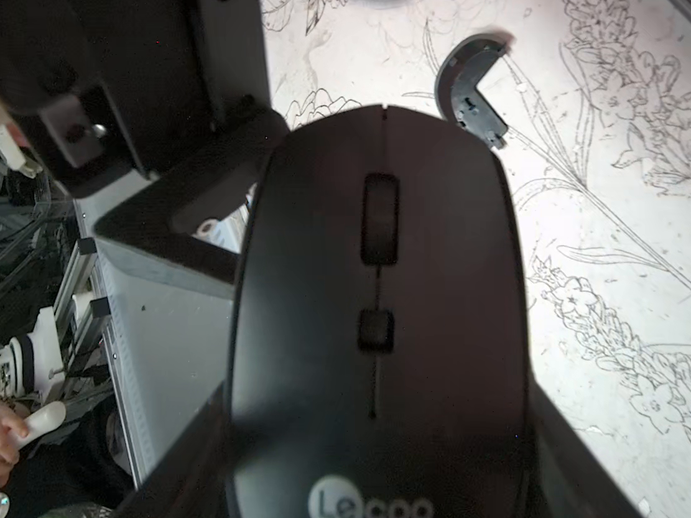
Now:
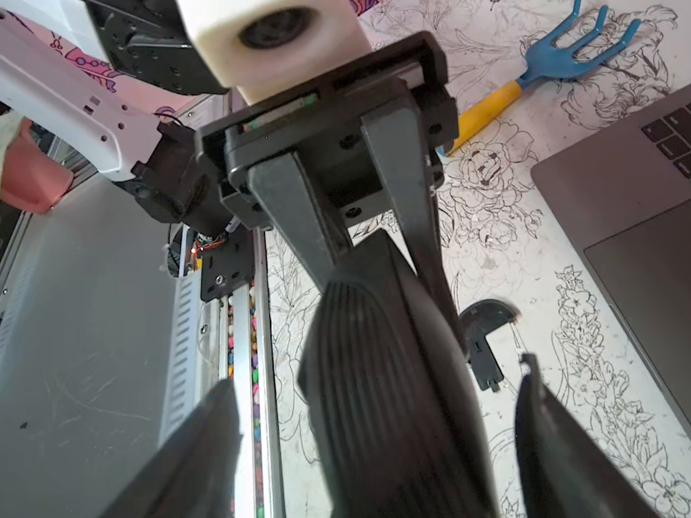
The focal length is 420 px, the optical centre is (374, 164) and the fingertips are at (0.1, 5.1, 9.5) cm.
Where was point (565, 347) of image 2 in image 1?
[581, 56]
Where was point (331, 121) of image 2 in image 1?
out of view
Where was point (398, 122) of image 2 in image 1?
out of view
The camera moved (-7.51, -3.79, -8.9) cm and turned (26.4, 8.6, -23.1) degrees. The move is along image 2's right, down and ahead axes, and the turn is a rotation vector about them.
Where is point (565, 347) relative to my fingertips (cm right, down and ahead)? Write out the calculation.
Same point in image 1: (581, 56)
Lens distortion: small
With the camera's turn undone = (581, 56) rotated by (-26.4, -8.6, 23.1) degrees = (499, 324)
Disparity in x = 499 - 565 = -66 px
Pixels from centre = 499 - 374 = 125 px
Depth = (focal length · move right - pixels from centre · move ahead) / disparity = (420 · (-7.51) - 125 · (-8.9)) / (-66) = (-3154.2 - (-1112.5)) / (-66) = -2041.7 / (-66) = 30.9 cm
Right of the camera ≈ 14.1 cm
Down from the camera ≈ 12.6 cm
Offset = (right, down, depth) - fingertips = (14.1, 12.6, 30.9) - (0.1, 5.1, 9.5) = (14.0, 7.5, 21.4) cm
Would the fingertips close on that exact spot? no
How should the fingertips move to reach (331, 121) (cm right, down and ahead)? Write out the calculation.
Same point in image 1: out of view, so can't triangulate
Depth ≈ 15.0 cm
Right of the camera = (x - centre x) · depth / focal length = (331 - 374) · 15.0 / 420 = -1.5 cm
Down from the camera = (y - centre y) · depth / focal length = (121 - 164) · 15.0 / 420 = -1.5 cm
Offset = (right, down, depth) - fingertips = (-1.5, -1.5, 15.0) - (0.1, 5.1, 9.5) = (-1.6, -6.6, 5.5) cm
Would the fingertips close on that exact spot? no
